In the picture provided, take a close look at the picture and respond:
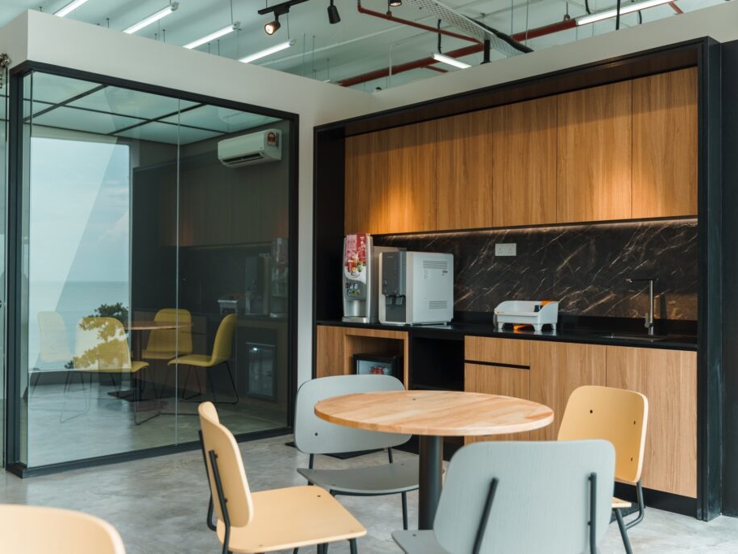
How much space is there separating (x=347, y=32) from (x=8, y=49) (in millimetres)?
3695

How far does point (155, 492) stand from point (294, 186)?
2.69 m

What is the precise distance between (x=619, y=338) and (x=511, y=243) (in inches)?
58.8

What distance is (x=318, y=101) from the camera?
6039 millimetres

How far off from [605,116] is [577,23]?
2168 mm

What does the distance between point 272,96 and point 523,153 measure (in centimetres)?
212

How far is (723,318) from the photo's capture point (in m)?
3.81

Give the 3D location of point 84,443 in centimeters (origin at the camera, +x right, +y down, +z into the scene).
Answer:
(-185, 108, 465)

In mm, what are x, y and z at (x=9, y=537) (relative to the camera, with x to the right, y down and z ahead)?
(-640, 463, 1270)

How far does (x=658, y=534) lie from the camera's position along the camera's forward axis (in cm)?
348

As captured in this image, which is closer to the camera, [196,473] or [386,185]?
[196,473]

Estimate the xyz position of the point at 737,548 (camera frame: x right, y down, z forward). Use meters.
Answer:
(1.68, 1.24, 3.29)

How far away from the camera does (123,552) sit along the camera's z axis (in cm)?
118

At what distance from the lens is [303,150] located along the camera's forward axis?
5.90m

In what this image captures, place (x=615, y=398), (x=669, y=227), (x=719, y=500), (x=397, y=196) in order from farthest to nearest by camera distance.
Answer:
(x=397, y=196)
(x=669, y=227)
(x=719, y=500)
(x=615, y=398)

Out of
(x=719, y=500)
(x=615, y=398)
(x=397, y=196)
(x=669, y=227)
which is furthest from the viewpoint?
(x=397, y=196)

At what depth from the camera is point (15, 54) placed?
4.60 metres

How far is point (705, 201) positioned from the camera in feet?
12.2

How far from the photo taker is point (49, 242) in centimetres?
454

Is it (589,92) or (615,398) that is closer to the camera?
(615,398)

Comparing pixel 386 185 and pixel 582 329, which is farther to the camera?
pixel 386 185

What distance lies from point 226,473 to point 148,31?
274 inches

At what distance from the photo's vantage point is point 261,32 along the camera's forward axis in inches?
304
